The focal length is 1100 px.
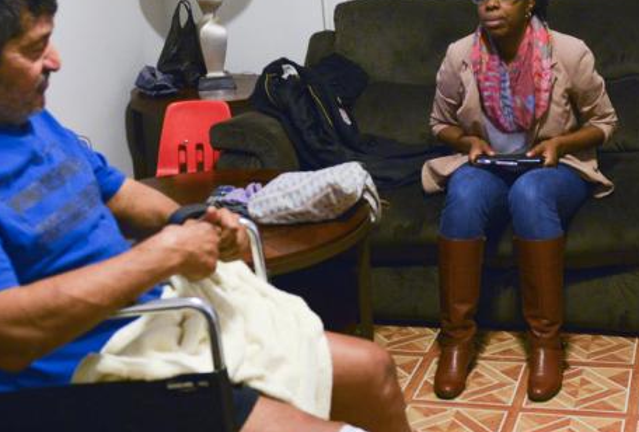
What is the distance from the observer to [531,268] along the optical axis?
9.02ft

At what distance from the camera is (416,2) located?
3.60m

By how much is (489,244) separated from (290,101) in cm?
76

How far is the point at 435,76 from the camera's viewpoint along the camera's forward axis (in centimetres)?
353

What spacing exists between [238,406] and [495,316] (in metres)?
1.57

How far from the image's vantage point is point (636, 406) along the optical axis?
8.59 feet

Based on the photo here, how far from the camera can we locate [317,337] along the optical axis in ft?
5.68

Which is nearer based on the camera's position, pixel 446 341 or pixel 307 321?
pixel 307 321

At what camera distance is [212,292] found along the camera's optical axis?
169 centimetres

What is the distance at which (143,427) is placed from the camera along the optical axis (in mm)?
1481

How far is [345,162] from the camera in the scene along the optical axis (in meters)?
3.22

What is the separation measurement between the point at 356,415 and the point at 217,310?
29 centimetres

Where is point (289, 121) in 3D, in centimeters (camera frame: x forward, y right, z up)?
(325, -9, 28)

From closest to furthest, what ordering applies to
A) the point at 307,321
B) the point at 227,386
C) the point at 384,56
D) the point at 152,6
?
the point at 227,386, the point at 307,321, the point at 384,56, the point at 152,6

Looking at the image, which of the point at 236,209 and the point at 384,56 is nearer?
the point at 236,209

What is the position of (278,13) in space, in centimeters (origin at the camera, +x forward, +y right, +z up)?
(409, -15, 76)

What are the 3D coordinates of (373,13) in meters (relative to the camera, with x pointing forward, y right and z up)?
(3.63, 0.18, 0.68)

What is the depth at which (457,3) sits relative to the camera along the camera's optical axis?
3555 mm

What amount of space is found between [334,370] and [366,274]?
3.34 ft

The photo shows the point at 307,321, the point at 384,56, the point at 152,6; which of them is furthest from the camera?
the point at 152,6

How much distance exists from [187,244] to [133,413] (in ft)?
0.78

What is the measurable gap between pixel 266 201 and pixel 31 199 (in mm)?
1017
